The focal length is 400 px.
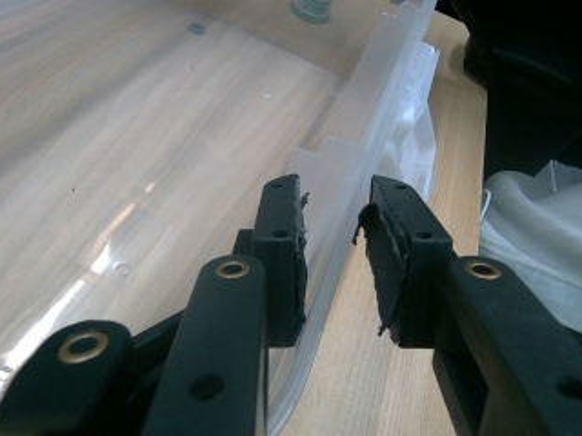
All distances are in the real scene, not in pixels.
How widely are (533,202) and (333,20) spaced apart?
0.823 ft

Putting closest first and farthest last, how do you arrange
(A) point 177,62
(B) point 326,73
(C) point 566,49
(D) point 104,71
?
(D) point 104,71 < (A) point 177,62 < (B) point 326,73 < (C) point 566,49

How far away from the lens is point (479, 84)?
382mm

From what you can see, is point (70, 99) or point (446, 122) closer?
point (70, 99)

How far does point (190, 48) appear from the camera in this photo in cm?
29.6

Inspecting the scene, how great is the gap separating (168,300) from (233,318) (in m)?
0.122

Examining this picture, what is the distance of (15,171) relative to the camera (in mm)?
197

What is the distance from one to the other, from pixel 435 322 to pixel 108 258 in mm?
150

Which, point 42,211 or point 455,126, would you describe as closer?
point 42,211

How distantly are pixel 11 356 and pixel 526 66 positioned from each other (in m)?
0.445

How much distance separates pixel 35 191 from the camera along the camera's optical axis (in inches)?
7.59

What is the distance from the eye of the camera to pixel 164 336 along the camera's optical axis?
7.1cm

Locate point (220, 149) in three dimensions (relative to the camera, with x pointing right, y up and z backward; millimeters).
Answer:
(-42, 41, -240)

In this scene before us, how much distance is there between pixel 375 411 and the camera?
16.8 cm

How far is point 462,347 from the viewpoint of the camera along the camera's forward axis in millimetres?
72

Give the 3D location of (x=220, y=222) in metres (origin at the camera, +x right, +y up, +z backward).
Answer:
(-0.036, -0.002, -0.207)

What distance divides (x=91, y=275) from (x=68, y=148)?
80 mm

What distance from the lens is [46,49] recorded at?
0.841 ft

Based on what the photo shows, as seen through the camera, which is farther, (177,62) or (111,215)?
(177,62)

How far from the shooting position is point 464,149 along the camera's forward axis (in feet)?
1.003

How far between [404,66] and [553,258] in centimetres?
16.4

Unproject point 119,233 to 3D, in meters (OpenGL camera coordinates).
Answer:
(-0.082, -0.007, -0.190)

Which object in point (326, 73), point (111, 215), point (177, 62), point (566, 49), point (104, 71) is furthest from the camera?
point (566, 49)
